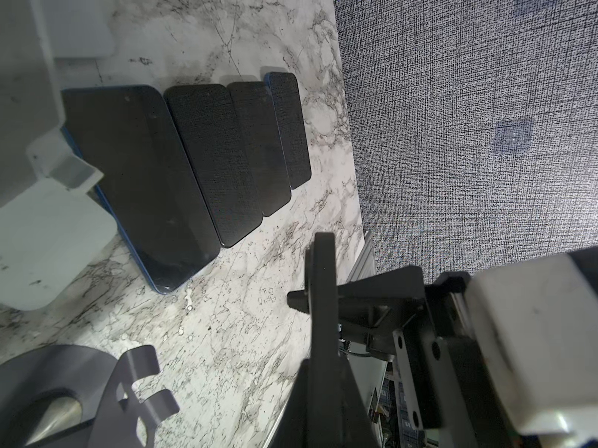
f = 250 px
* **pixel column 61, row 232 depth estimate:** 0.165 m
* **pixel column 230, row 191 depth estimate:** 0.275 m
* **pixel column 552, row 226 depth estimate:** 0.528 m
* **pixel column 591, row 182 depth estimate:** 0.465 m
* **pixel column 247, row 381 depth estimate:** 0.309 m
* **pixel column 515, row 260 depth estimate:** 0.597 m
